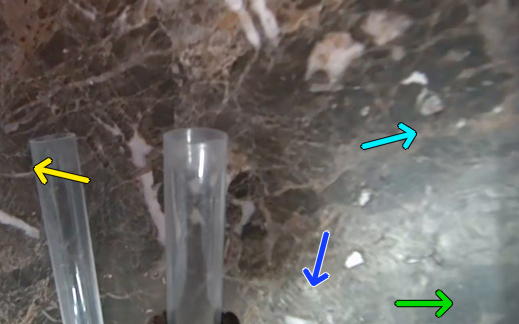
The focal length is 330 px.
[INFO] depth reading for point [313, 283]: 11.7 cm.
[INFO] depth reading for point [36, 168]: 10.9 cm.
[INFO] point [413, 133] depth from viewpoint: 10.5 cm.
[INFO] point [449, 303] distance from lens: 11.7 cm.
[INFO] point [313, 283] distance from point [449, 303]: 3.9 cm.
